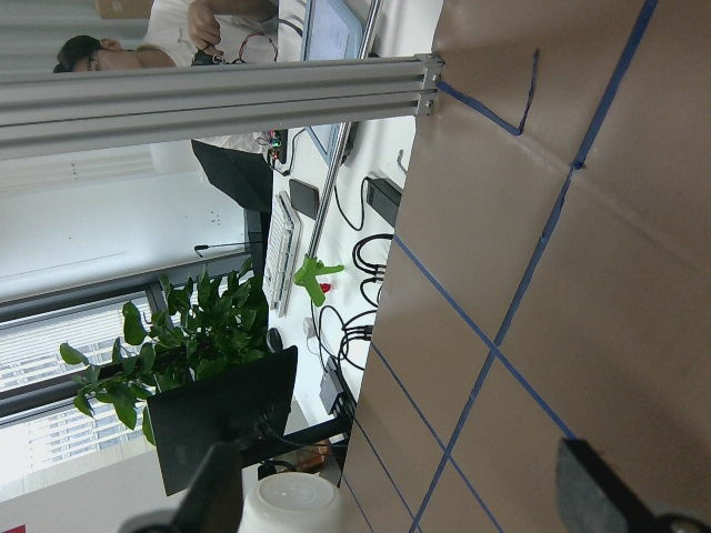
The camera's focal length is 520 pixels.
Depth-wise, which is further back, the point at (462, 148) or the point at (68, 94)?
the point at (462, 148)
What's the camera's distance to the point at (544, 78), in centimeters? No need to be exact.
47 centimetres
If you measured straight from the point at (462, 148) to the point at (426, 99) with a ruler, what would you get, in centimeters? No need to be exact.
7 centimetres
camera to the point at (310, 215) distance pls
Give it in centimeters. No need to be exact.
121 centimetres
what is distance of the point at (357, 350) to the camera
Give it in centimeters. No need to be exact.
112 centimetres
